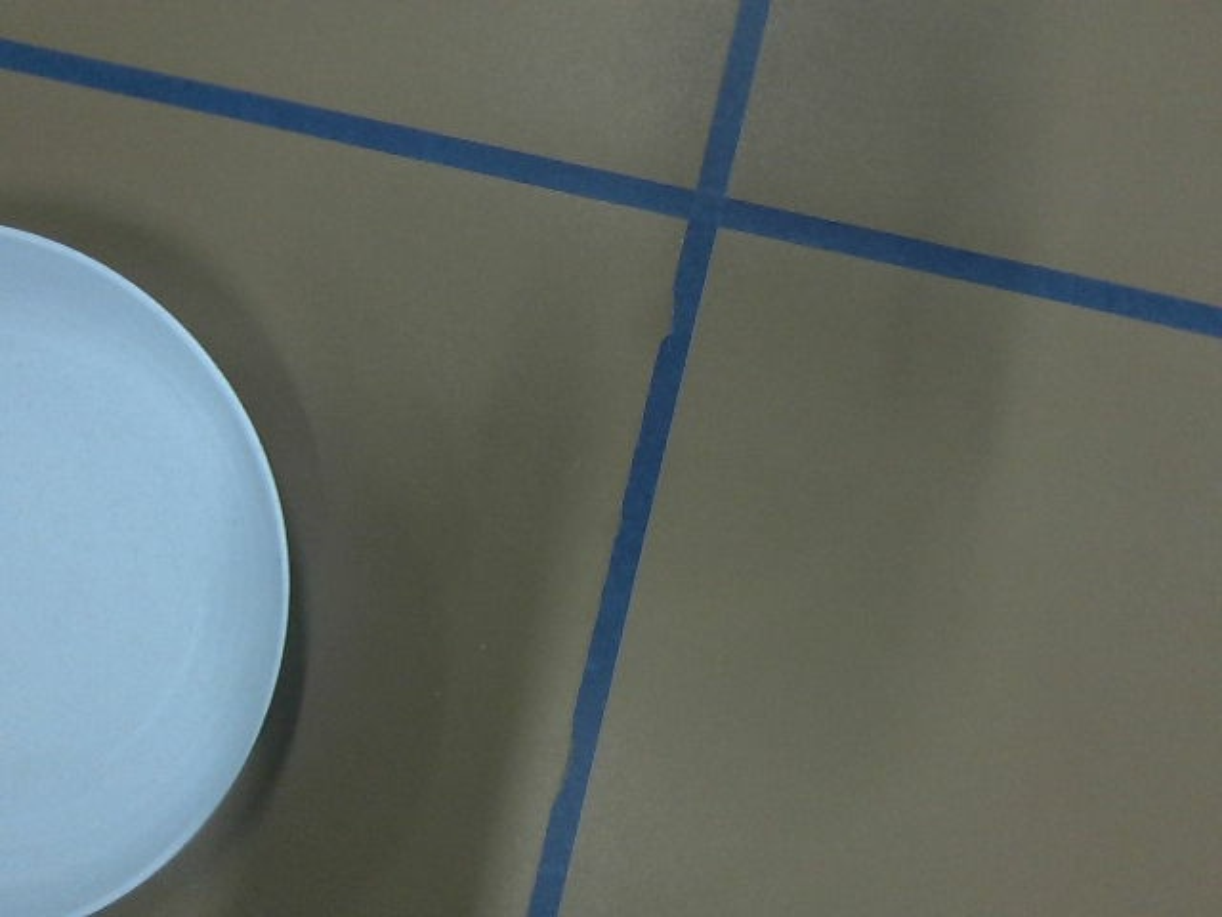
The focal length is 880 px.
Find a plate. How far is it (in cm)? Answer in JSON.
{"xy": [142, 524], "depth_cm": 29.8}
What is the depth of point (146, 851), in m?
0.283
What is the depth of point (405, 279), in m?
0.300
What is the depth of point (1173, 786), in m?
0.298
